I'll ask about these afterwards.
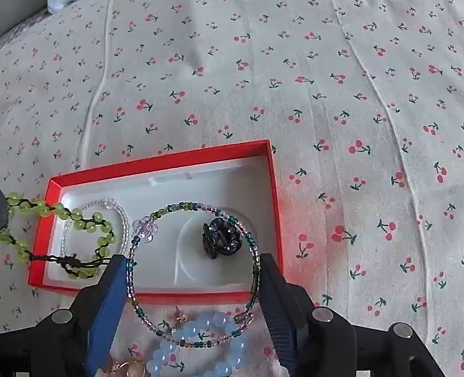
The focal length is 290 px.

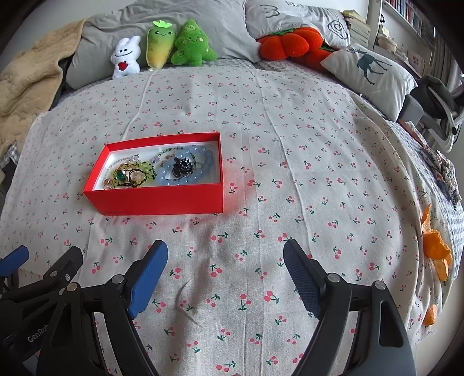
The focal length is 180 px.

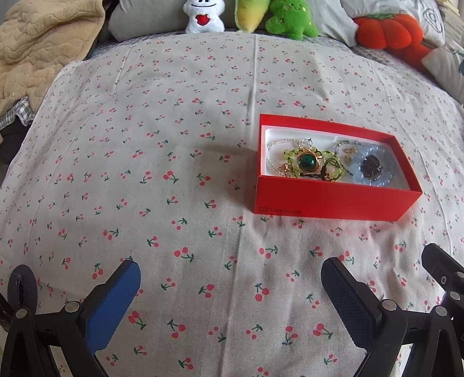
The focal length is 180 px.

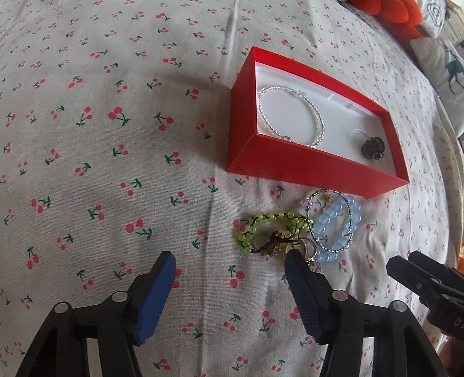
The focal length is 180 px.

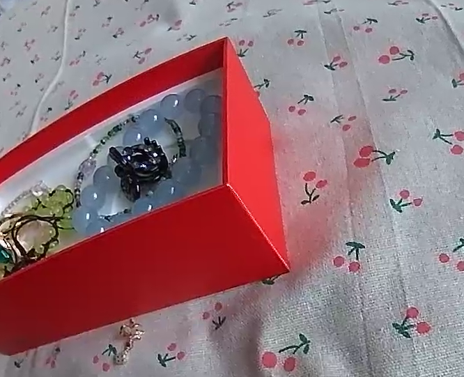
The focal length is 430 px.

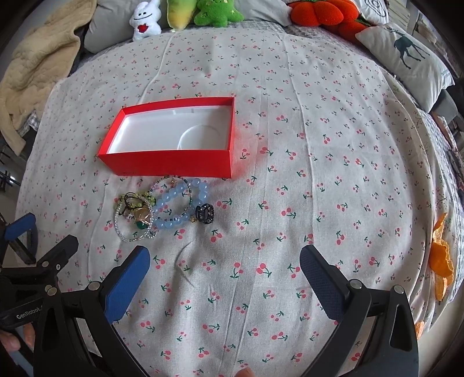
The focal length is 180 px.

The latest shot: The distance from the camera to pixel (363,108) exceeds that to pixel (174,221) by 4.8 cm.
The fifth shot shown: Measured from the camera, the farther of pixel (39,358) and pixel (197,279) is pixel (39,358).
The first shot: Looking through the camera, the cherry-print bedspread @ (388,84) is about 23.9 cm away.
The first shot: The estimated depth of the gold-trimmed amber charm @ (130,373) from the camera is 17.6 cm.
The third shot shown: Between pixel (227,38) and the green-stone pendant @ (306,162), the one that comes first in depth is the green-stone pendant @ (306,162).
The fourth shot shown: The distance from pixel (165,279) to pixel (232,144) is 11.1 cm.
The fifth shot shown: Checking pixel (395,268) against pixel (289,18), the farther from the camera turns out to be pixel (289,18).
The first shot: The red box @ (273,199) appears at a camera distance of 15.8 cm.
